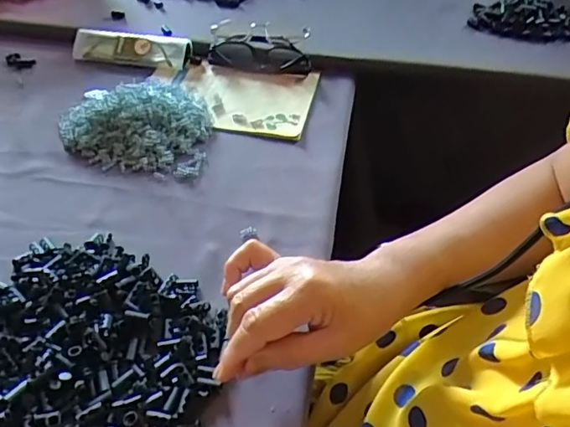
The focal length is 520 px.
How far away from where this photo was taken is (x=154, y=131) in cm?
56.8

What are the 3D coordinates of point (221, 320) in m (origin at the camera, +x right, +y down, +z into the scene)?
(-0.050, 0.085, 0.413)

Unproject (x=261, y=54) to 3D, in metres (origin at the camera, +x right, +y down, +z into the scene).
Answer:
(-0.031, -0.210, 0.688)

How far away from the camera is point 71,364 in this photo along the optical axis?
1.244 feet

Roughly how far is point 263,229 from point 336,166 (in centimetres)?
12.0

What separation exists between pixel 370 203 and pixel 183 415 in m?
0.484

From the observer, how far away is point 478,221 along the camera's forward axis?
1.374 ft

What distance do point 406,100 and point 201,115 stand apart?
0.284 metres

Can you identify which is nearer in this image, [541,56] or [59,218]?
[59,218]

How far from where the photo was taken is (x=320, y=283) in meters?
0.330

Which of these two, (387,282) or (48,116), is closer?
(387,282)

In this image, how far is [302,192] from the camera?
0.527 meters

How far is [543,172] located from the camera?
0.451 meters

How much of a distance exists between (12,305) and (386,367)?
30.2cm

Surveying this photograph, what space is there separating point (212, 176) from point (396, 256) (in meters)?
0.233

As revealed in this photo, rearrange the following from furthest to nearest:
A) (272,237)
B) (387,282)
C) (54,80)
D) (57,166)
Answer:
1. (54,80)
2. (57,166)
3. (272,237)
4. (387,282)

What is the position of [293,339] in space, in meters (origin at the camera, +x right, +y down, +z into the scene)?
(0.006, 0.081, 0.335)

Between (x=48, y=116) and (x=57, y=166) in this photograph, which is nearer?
(x=57, y=166)

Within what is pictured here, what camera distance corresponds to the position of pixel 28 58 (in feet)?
2.322

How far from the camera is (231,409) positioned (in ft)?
1.204

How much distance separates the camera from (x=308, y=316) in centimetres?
32.6

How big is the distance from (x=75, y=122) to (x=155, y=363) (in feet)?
1.015

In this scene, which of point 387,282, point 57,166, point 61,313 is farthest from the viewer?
point 57,166
